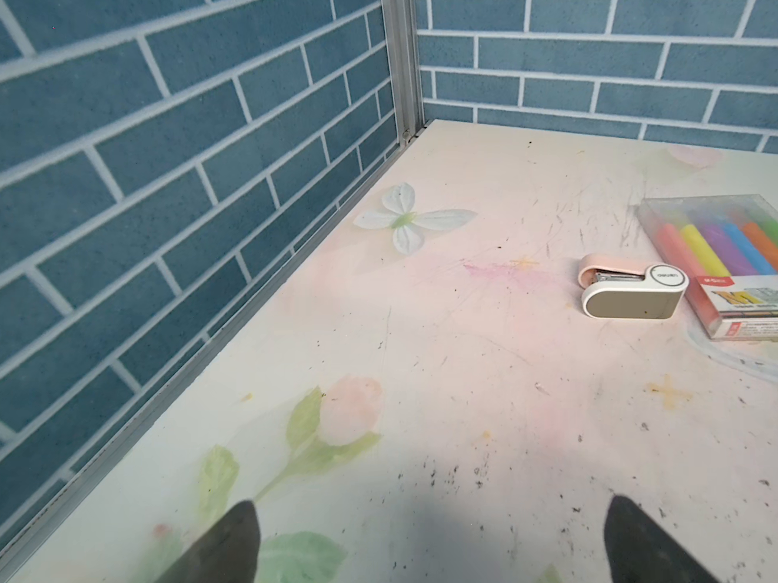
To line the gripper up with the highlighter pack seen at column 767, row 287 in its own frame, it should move 0.231 metres right and 0.032 metres down.
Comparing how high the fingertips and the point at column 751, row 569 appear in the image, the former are higher.
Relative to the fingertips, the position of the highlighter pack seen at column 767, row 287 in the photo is higher.
